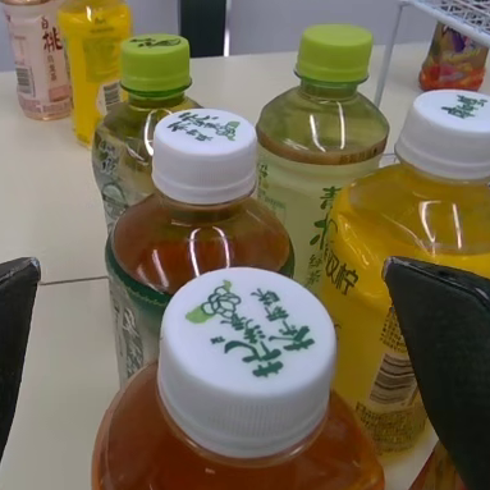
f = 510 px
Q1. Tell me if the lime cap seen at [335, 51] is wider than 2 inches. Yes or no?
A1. No.

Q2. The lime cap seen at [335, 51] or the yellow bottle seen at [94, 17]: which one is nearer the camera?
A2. The lime cap.

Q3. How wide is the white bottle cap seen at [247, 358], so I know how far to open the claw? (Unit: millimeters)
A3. 28 millimeters.

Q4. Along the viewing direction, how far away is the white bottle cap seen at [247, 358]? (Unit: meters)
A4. 0.078 meters.

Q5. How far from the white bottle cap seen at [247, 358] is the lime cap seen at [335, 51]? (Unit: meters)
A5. 0.159 meters.

